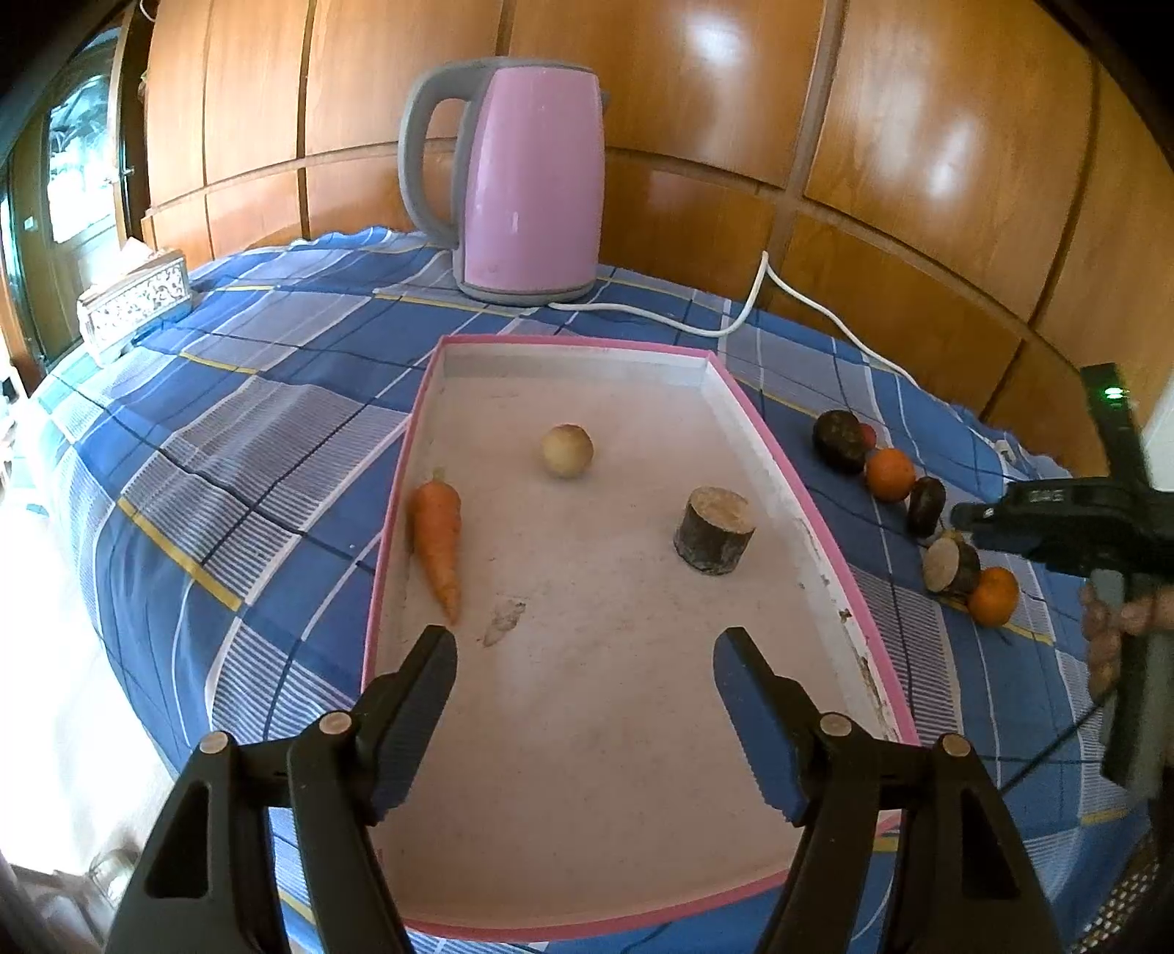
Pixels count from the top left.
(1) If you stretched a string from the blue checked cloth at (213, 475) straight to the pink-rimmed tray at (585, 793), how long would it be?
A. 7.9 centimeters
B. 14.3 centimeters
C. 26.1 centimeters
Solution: C.
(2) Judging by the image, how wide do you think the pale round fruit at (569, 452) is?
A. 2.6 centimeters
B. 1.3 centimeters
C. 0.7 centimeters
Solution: A.
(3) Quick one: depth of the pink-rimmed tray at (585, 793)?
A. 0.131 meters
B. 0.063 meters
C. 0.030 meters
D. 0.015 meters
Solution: A.
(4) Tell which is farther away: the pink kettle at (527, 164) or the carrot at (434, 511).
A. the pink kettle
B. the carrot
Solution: A.
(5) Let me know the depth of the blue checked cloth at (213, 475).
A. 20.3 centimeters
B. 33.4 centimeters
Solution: A.
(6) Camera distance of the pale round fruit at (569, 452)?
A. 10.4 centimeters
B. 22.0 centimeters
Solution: B.
